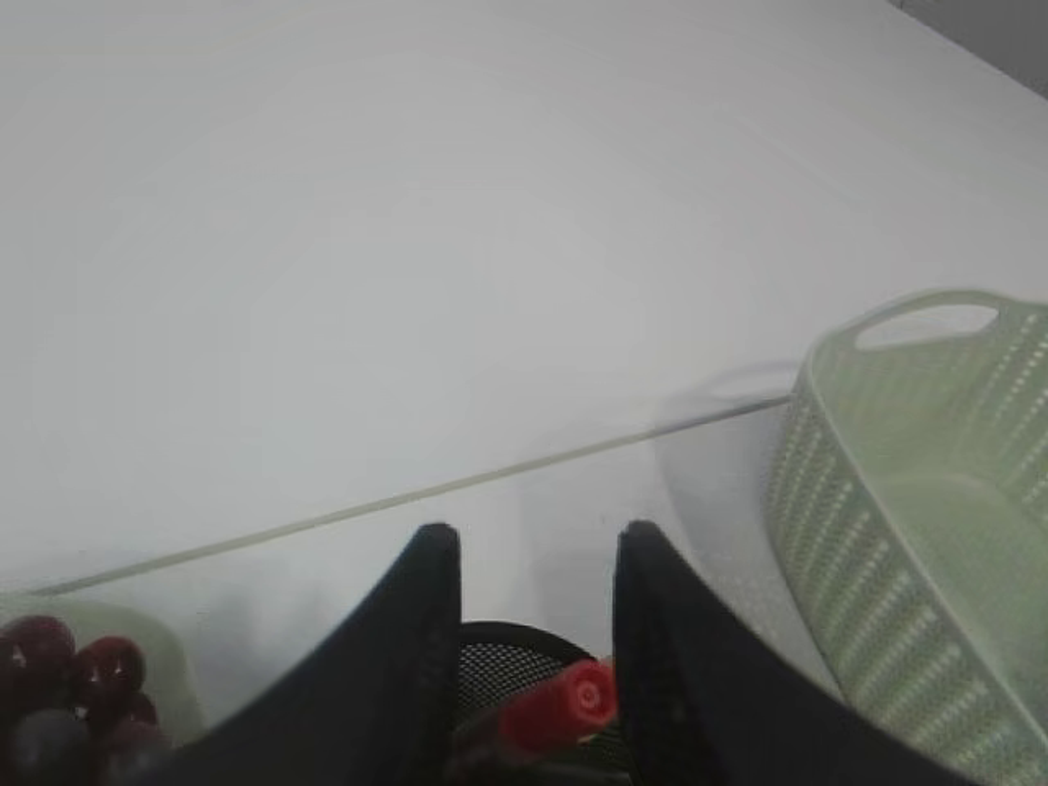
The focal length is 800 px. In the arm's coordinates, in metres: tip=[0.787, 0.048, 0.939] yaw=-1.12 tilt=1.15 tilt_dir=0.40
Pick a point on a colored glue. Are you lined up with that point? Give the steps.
Colored glue: at (557, 709)
Where the gripper would land if it went straight down: (494, 758)
Gap right in the image ≈ 0.010 m
Gap up in the image ≈ 0.003 m
Image right, in the arm's axes = (cos(yaw), sin(yaw)) = (cos(-1.12), sin(-1.12)) = (0.436, -0.900)
Image up, in the arm's axes = (-sin(yaw), cos(yaw)) = (0.900, 0.436)
Move = gap right · image right + gap up · image up = 0.010 · (0.436, -0.900) + 0.003 · (0.900, 0.436) = (0.007, -0.008) m
Target = tip + move = (0.787, 0.048) + (0.007, -0.008) = (0.794, 0.040) m
Length of the move = √(0.007² + (-0.008)²) = 0.011 m
Lined up (within 0.02 m)? 0.011 < 0.02, so yes
